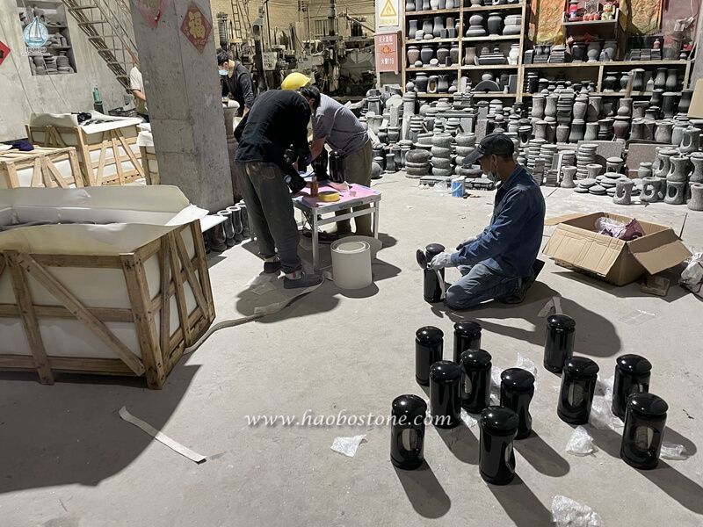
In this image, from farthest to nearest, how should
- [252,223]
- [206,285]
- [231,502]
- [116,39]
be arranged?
[116,39] > [252,223] > [206,285] > [231,502]

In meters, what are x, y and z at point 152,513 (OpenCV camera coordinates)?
(-0.88, 1.11, 2.33)

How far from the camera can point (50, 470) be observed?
2574 mm

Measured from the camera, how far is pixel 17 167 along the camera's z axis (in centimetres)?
640

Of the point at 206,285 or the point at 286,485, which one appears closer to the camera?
the point at 286,485

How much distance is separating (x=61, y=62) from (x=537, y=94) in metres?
11.3

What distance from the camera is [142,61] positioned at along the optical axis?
4.96 metres

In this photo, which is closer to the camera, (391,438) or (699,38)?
(391,438)

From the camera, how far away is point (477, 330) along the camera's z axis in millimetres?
3135

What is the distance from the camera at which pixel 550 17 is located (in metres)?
9.69

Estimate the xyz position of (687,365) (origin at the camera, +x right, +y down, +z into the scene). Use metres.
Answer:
(2.07, 0.63, 3.23)

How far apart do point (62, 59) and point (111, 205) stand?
11993 millimetres

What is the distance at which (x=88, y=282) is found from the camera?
2.96 meters

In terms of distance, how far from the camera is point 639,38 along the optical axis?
9.15 m

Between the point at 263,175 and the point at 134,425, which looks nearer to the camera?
the point at 134,425

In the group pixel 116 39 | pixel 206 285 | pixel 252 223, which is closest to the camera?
pixel 206 285

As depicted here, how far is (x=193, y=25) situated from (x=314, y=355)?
3.35 m

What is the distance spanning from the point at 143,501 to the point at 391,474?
114cm

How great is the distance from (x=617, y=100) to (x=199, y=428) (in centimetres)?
903

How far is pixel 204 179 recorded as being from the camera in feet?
17.4

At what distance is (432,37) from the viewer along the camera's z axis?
34.8ft

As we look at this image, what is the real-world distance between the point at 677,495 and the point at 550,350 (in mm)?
1052

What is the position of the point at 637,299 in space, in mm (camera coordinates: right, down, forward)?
(2244, 279, 4117)
